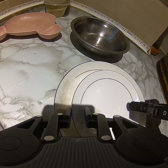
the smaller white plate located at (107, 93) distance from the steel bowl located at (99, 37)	22.6 cm.
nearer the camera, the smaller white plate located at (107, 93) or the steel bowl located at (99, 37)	The smaller white plate.
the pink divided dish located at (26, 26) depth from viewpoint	26.7 cm.
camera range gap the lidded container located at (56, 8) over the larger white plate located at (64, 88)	13.1 cm.
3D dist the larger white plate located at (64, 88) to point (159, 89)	37.6 cm.
